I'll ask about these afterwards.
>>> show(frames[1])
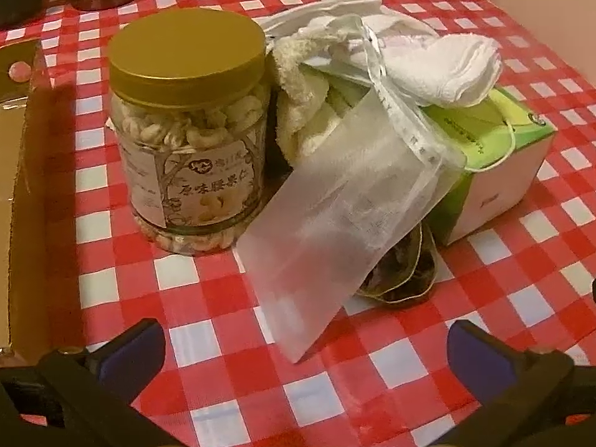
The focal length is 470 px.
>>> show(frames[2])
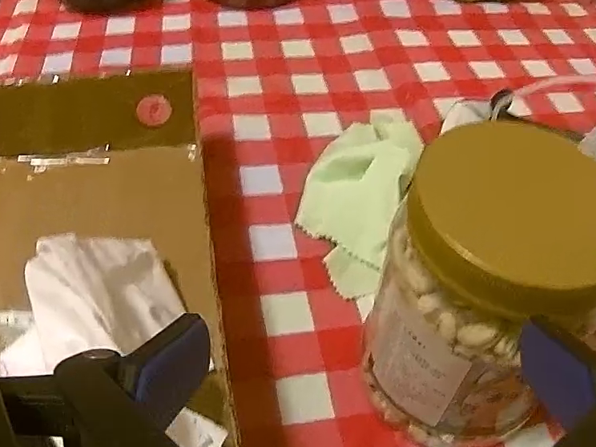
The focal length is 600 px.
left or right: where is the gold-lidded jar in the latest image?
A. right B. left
A
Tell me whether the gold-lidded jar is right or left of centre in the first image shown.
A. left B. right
A
